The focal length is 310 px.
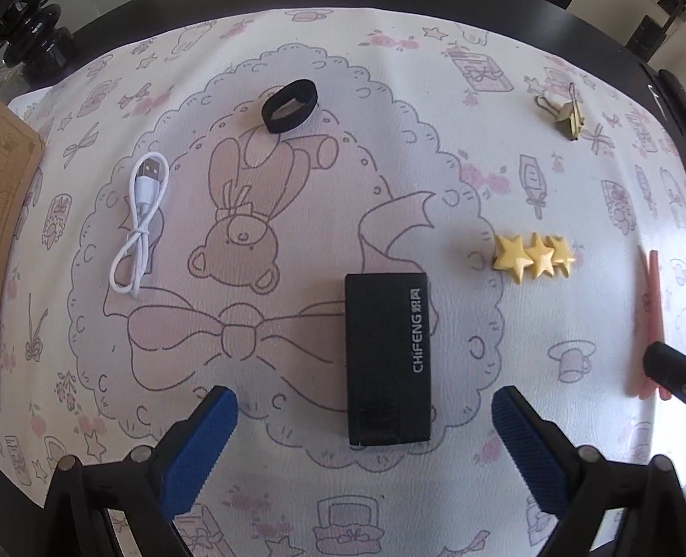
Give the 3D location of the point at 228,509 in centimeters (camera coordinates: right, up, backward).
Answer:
(-5.7, -10.7, -10.7)

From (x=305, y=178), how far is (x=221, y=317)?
7.3cm

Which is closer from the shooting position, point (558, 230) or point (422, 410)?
point (422, 410)

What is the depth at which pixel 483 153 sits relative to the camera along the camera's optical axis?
142mm

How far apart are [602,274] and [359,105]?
16.6 cm

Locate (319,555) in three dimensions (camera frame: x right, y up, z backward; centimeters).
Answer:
(-1.5, -13.1, -10.2)

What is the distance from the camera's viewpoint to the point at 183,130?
147 mm

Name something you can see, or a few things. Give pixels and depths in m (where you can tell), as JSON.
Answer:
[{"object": "black ring", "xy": [289, 106]}, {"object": "gold binder clip", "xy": [570, 118], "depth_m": 0.138}, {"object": "black box", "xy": [389, 354], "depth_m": 0.109}, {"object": "white USB cable", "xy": [140, 223]}, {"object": "yellow three-star clip", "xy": [533, 257], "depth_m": 0.122}]

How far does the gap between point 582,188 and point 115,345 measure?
10.84 inches

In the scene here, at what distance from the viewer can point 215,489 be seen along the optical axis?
0.110 m

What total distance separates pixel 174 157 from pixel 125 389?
0.124m

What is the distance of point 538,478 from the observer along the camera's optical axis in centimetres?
6.2

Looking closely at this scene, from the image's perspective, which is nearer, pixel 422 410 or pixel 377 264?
pixel 422 410

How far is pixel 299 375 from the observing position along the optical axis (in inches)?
4.76

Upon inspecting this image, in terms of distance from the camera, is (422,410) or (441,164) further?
(441,164)

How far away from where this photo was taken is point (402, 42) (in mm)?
162

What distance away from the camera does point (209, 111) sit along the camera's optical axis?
0.149m

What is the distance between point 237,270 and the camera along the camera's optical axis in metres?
0.130
